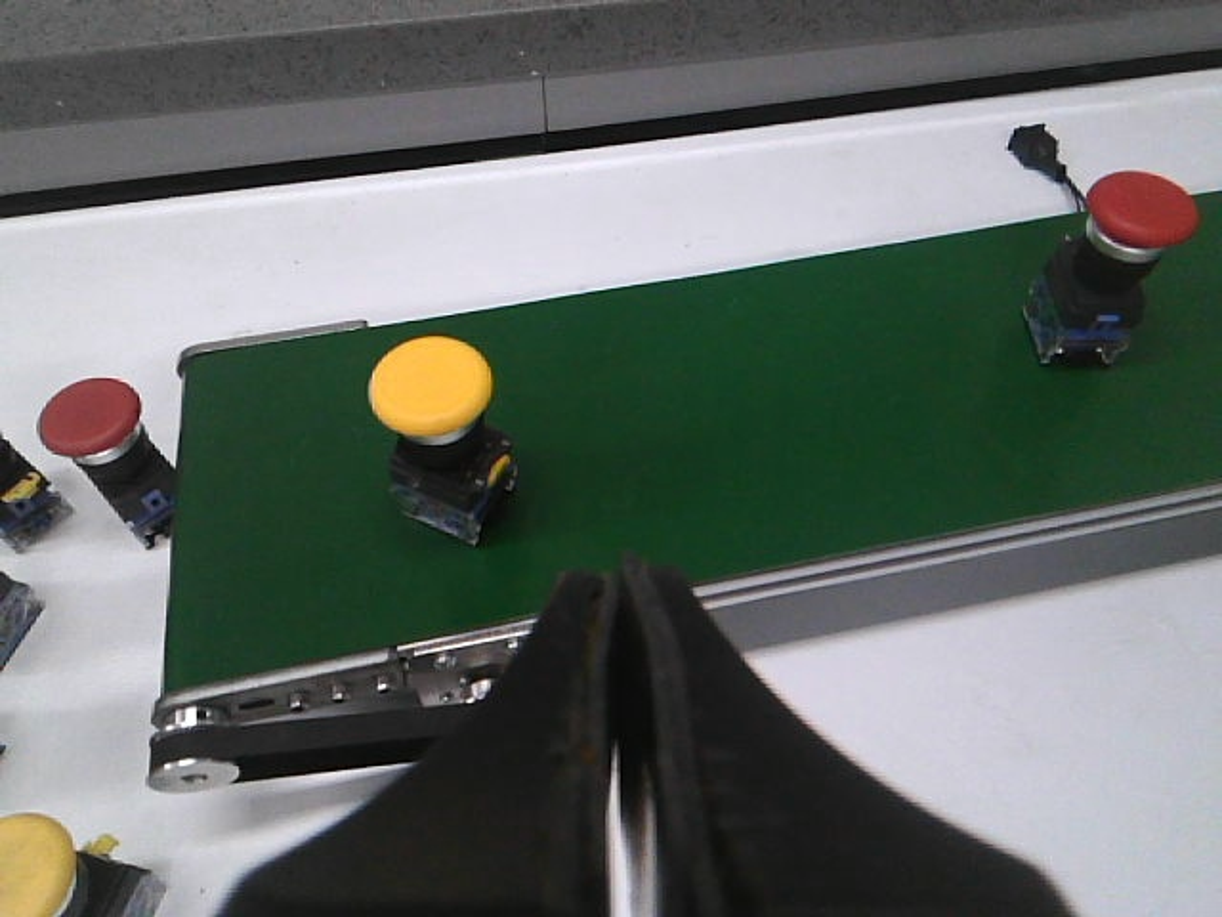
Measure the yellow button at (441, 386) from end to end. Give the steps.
Real span ~ 3.8 cm
Edges: (369, 386), (491, 386)
Span in the image = 491 - 369 = 122 px
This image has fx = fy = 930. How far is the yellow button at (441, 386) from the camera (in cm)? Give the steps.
Distance from the camera = focal length * real span / span in the image = 930 * 3.8 / 122 = 29.0 cm
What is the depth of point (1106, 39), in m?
0.596
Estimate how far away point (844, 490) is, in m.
0.354
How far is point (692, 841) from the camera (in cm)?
6.7
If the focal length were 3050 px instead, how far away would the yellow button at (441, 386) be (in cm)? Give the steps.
Distance from the camera = focal length * real span / span in the image = 3050 * 3.8 / 122 = 95.0 cm
